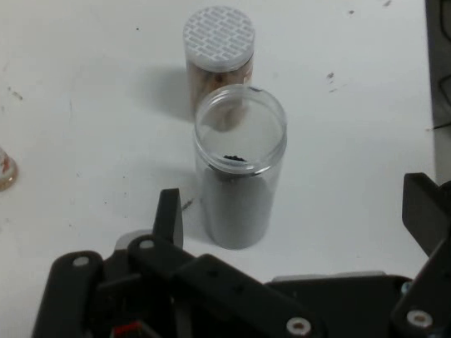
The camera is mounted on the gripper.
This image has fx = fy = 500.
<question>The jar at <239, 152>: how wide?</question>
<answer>59 mm</answer>
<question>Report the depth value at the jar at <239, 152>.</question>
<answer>320 mm</answer>
